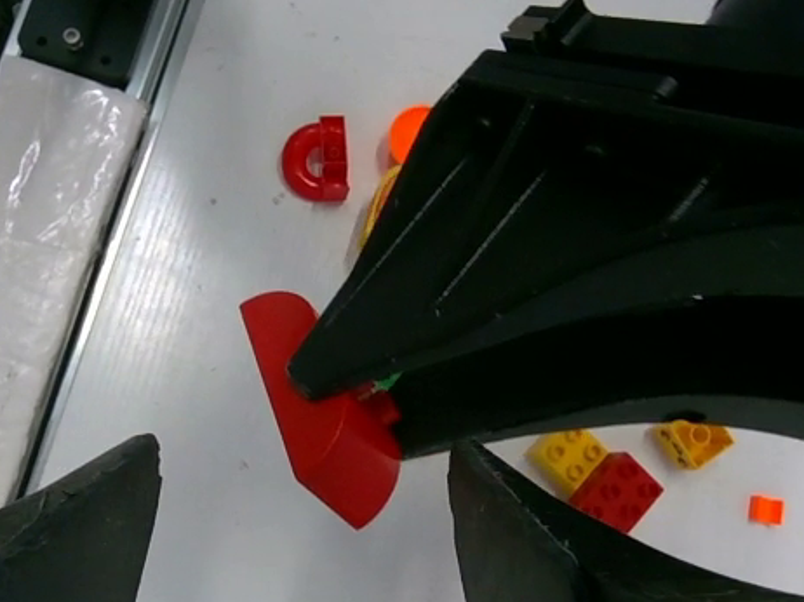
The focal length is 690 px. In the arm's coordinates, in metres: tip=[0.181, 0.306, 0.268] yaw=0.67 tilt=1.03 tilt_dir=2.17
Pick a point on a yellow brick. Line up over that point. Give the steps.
Yellow brick: at (568, 454)
Spot straight below the gripper: (298, 454)
Gap right in the picture ≈ 0.177 m
Gap up in the picture ≈ 0.008 m
Picture right, in the arm's axes = (cos(yaw), sin(yaw)) = (cos(0.67), sin(0.67)) = (0.784, 0.621)
Picture up, in the arm's axes = (-sin(yaw), cos(yaw)) = (-0.621, 0.784)
Move = gap right · picture right + gap up · picture up = 0.177 · (0.784, 0.621) + 0.008 · (-0.621, 0.784) = (0.134, 0.116) m
Target = tip + move = (0.181, 0.306) + (0.134, 0.116) = (0.315, 0.422) m
Distance to move = √(0.134² + 0.116²) = 0.177 m
Lined up already (within 0.02 m)? 0.177 ≥ 0.02, so no
